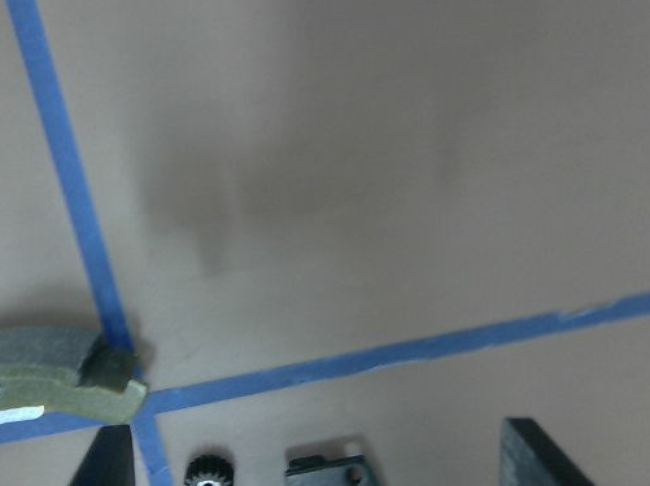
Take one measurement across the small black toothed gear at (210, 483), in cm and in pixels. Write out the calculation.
Physical size ≈ 2.0 cm
Edges: (184, 483), (232, 483)
Apparent size = 232 − 184 = 48 px
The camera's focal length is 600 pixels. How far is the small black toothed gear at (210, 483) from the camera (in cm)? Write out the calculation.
Distance = focal length × physical size ÷ apparent size = 600 × 2.0 ÷ 48 = 25.0 cm
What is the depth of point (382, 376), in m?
0.248
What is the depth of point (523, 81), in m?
0.220
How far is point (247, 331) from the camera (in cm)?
24.1
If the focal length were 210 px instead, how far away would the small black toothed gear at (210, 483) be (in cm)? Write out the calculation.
Distance = focal length × physical size ÷ apparent size = 210 × 2.0 ÷ 48 = 8.8 cm
